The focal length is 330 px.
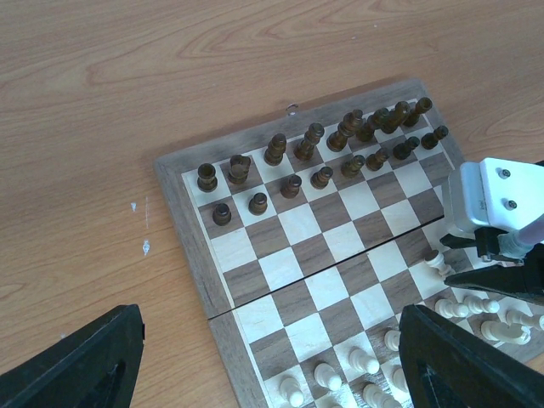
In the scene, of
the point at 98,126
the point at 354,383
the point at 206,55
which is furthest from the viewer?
the point at 206,55

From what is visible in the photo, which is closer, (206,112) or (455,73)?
(206,112)

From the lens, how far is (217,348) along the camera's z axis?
0.256 metres

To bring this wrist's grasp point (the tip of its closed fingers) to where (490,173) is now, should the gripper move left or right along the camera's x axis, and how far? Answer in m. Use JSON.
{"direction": "right", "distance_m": 0.128}

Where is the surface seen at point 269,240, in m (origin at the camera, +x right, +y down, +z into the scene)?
(0.001, 0.029, 0.282)

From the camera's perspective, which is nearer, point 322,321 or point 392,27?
point 322,321

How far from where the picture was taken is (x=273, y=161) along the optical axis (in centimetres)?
29.5

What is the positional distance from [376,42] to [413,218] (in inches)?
8.61

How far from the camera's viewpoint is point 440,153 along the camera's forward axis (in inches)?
13.00

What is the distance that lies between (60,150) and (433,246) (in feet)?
1.156

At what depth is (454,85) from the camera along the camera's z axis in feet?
1.272

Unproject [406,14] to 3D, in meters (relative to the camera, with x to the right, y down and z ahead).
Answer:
(0.170, -0.236, 0.405)

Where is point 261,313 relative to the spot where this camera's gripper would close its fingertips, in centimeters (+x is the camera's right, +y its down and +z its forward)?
(-0.7, 5.2, 17.1)

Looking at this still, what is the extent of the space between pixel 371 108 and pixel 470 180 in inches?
6.39

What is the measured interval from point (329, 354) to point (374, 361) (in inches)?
1.46

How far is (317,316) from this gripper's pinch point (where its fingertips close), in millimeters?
190

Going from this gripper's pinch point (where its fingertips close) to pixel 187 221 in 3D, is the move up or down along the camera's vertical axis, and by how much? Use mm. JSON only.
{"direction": "up", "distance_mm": 21}

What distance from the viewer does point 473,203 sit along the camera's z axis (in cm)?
18.9

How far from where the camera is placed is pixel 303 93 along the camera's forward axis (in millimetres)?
354

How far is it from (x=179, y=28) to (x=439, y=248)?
13.54 inches

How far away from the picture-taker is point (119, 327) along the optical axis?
81mm

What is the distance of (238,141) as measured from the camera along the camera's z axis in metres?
0.302

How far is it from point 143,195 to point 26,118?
130 mm

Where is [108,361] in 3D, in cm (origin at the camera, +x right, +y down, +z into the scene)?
(-3.7, 3.6, 7.6)

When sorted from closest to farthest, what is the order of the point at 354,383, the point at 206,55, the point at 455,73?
the point at 354,383, the point at 206,55, the point at 455,73

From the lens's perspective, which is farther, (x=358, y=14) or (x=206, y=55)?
(x=358, y=14)

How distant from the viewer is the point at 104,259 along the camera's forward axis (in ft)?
0.927
